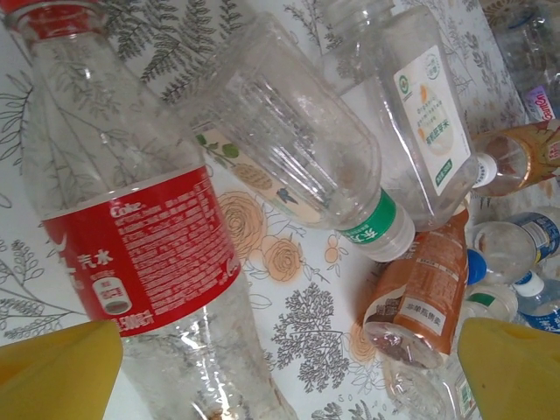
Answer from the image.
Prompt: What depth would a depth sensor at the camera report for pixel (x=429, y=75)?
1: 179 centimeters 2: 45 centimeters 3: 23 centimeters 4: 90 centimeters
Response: 3

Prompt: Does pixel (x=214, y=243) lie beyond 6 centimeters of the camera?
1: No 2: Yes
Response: 2

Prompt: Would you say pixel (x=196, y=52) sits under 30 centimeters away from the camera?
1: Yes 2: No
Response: 1

